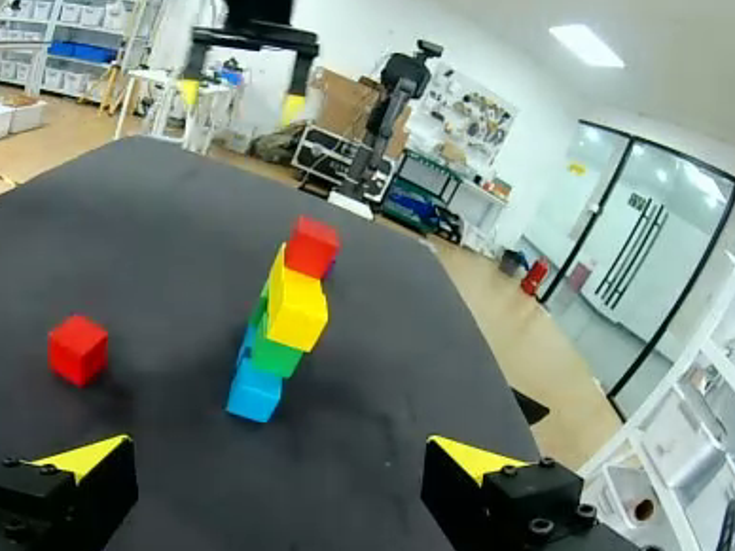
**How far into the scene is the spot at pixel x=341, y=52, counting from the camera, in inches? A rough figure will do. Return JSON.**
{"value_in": 153}

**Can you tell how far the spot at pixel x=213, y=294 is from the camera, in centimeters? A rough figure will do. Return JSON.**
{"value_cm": 36}

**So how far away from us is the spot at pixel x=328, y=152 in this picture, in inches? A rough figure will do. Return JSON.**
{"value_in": 148}

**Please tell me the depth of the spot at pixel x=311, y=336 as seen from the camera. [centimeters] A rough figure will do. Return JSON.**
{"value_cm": 25}

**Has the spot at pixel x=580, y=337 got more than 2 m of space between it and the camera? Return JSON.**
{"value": true}

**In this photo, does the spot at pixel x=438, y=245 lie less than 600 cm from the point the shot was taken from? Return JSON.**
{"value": true}

